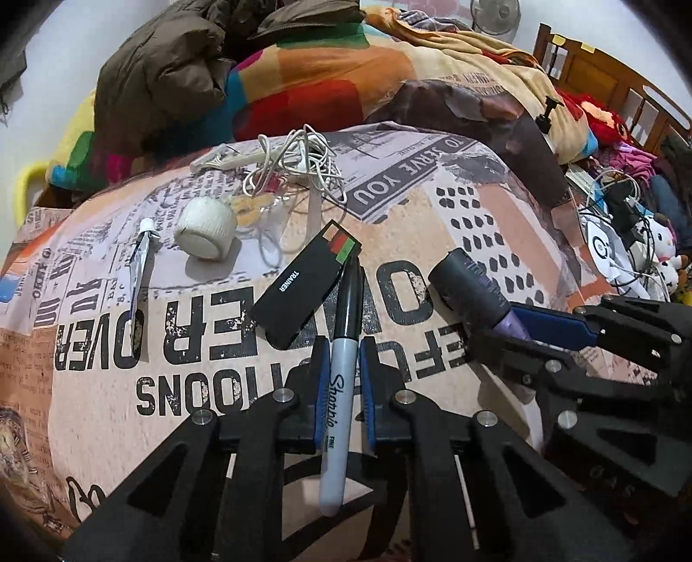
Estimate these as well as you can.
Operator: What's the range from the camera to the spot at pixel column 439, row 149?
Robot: 23.2 cm.
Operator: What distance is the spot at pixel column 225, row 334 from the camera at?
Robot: 13.0 cm.
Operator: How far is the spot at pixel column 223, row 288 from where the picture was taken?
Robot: 14.5 cm.
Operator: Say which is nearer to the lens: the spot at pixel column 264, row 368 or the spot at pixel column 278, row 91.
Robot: The spot at pixel column 264, row 368.
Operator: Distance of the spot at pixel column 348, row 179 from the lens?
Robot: 19.9 cm.
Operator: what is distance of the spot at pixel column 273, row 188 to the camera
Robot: 18.8 cm.
